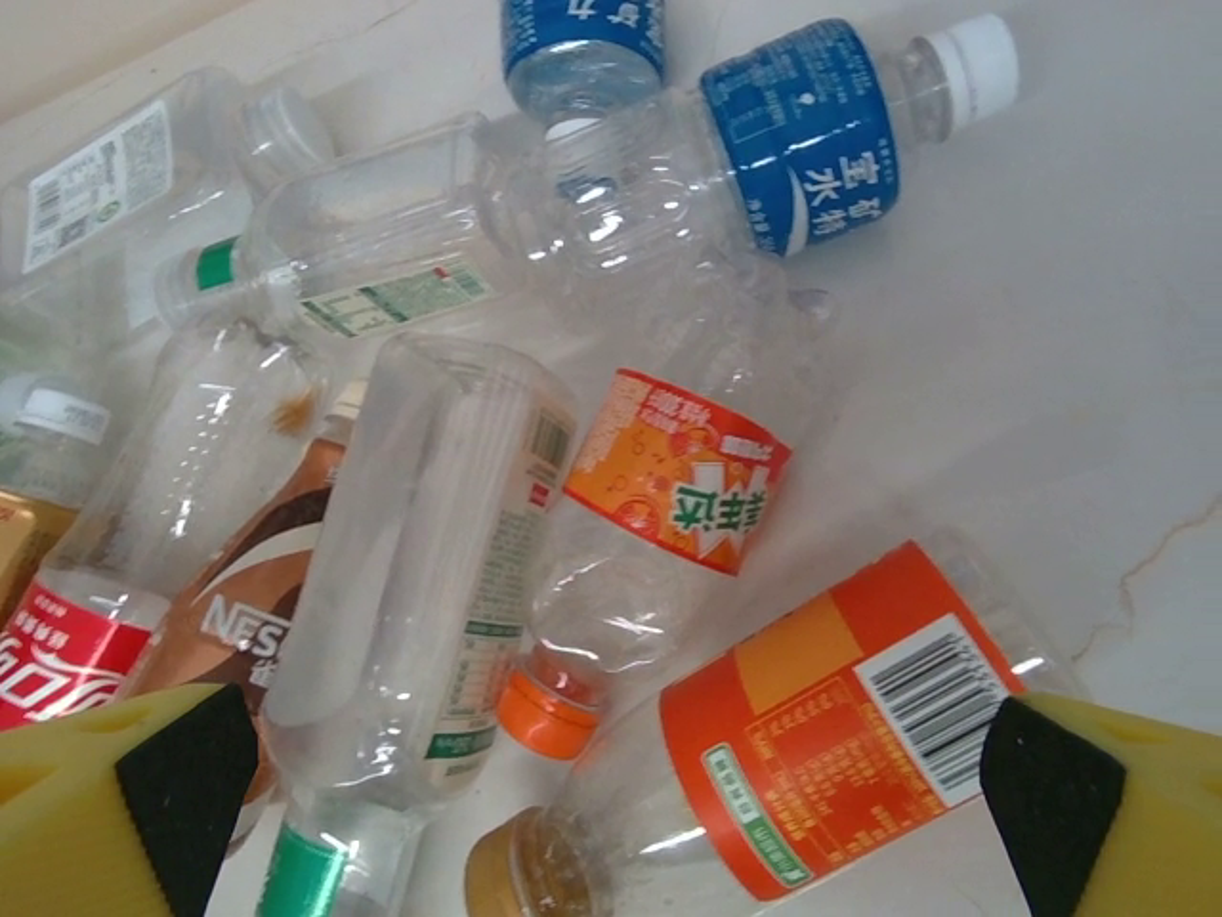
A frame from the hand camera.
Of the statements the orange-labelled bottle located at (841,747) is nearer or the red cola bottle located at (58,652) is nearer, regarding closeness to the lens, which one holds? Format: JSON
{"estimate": "the orange-labelled bottle is nearer"}
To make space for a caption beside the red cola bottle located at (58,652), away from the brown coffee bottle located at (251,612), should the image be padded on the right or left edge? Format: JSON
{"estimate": "left"}
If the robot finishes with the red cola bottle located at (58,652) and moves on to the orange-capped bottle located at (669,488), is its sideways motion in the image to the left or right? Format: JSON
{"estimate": "right"}
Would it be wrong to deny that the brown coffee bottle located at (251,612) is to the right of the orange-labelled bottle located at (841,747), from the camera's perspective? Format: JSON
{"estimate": "no"}
